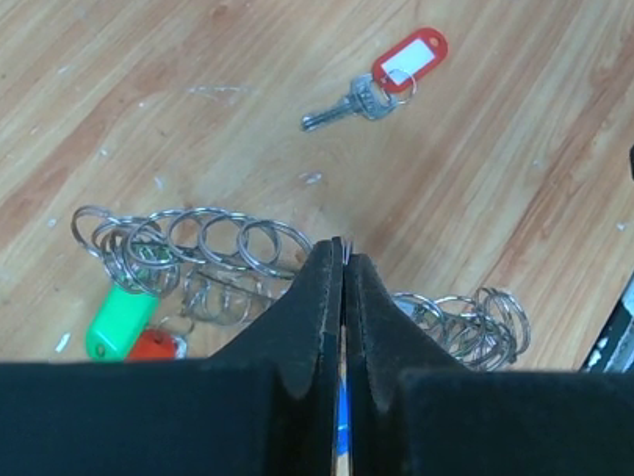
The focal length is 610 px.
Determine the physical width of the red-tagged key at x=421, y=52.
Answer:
~2.1 cm
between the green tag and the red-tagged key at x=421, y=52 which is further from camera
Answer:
the red-tagged key
